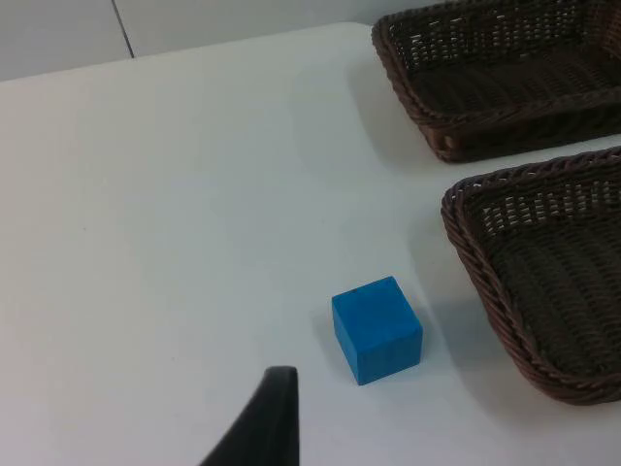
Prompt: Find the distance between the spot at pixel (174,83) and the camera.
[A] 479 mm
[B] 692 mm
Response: B

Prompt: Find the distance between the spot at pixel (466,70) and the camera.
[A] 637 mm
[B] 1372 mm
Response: A

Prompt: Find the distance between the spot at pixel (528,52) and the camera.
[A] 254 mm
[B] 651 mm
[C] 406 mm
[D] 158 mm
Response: B

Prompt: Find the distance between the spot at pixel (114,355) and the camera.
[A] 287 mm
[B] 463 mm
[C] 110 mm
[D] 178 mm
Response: B

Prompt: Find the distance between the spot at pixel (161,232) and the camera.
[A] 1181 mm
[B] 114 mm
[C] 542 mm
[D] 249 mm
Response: C

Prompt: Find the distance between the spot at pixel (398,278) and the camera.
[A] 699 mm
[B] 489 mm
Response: B

